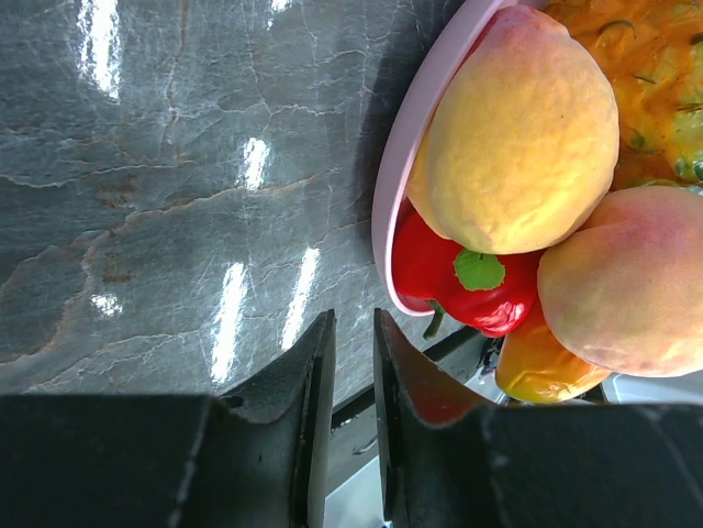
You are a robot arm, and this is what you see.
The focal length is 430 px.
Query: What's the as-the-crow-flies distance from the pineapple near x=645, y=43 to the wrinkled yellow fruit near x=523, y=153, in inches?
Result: 3
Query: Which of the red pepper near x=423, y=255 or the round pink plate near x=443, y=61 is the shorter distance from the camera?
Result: round pink plate
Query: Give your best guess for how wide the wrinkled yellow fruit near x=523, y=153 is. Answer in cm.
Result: 6
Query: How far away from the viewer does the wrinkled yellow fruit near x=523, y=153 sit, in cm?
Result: 13
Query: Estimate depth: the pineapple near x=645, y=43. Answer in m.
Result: 0.16
